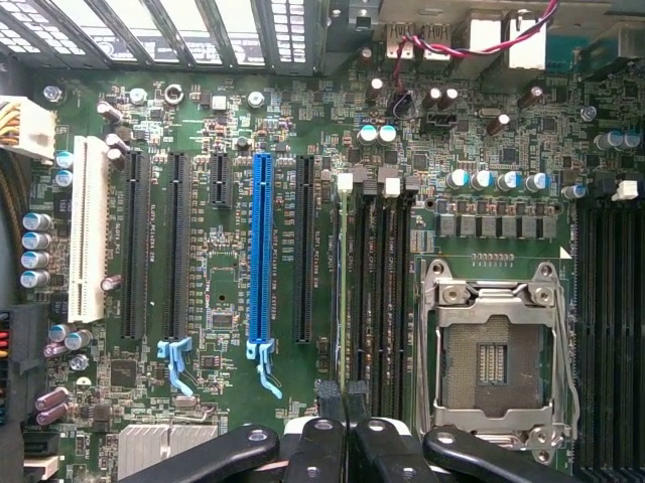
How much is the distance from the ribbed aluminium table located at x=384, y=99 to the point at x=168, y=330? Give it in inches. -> not found
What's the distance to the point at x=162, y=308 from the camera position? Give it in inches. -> approx. 7.7 in
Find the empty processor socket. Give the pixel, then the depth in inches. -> x=493, y=358, 7.9 in
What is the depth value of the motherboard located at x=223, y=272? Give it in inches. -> approx. 7.8 in
